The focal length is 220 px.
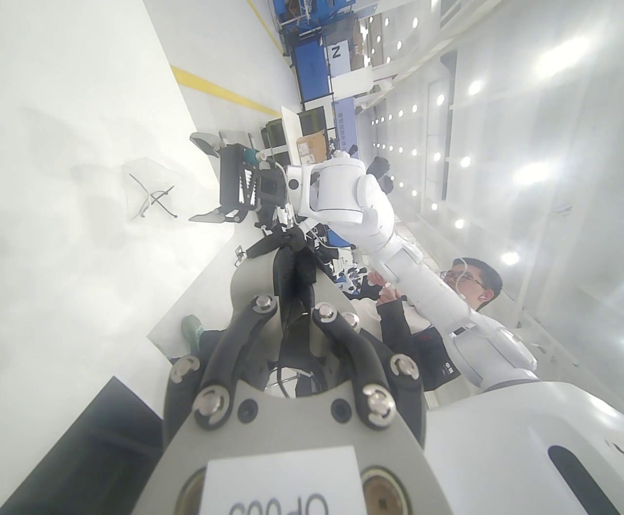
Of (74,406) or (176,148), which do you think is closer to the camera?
(74,406)

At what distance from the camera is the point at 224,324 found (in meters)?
1.62

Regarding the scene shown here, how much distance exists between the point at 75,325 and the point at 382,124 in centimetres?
783.1

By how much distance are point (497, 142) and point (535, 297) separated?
9.271 ft

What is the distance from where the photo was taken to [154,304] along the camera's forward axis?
0.35 metres

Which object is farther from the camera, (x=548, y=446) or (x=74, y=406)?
(x=548, y=446)

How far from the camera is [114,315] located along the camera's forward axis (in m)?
0.29

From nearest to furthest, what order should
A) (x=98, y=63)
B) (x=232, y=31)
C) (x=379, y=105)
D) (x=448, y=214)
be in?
(x=98, y=63), (x=232, y=31), (x=448, y=214), (x=379, y=105)

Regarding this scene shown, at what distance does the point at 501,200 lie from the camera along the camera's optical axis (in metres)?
4.04

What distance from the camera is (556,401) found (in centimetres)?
31.1

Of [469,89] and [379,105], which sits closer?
[469,89]

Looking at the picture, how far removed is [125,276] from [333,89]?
273.01 inches

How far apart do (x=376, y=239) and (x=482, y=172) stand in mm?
5495

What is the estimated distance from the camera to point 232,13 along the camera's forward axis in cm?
257.4

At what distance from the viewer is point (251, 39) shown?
3101 millimetres

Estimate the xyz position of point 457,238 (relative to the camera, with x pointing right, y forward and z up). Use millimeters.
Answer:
(3735, 5169, 415)

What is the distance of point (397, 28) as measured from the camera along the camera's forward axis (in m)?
5.41

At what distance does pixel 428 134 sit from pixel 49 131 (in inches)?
282.67

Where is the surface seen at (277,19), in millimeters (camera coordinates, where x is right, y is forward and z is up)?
(-474, 4487, 4882)

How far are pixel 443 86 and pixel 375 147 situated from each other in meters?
2.00

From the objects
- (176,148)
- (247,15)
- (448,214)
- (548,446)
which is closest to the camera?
(548,446)

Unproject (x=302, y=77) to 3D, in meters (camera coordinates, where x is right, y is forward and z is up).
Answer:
(0.072, 5.466, 4.485)

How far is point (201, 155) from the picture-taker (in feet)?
1.72
